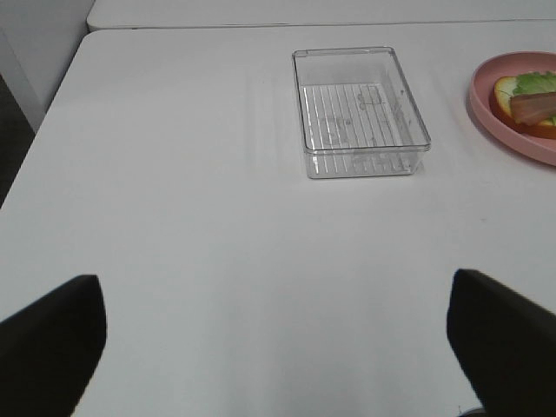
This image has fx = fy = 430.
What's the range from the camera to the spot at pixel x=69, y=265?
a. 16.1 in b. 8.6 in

a

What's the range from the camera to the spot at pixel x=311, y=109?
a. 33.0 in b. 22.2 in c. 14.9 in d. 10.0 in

b

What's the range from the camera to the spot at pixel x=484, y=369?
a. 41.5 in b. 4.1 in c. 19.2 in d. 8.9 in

b

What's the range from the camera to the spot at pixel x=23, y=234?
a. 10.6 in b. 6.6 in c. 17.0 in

c

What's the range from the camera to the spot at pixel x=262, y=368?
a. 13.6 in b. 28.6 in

a

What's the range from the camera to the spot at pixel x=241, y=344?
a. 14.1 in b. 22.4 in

a

